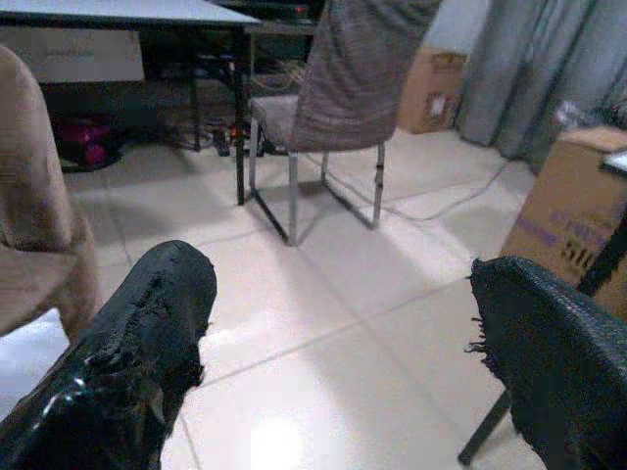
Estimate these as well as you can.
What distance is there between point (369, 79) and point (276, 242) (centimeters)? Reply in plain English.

Point (369, 79) and point (276, 242) sit about 63.5 centimeters from each other.

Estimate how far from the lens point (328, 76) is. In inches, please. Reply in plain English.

Measured from the camera, point (328, 76) is 41.6 inches away.

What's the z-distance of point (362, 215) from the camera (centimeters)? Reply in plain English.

Relative to the camera, point (362, 215) sits at a depth of 160.5 centimeters.

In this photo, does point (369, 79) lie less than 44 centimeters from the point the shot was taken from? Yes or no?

no

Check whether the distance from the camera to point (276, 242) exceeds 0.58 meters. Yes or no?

yes

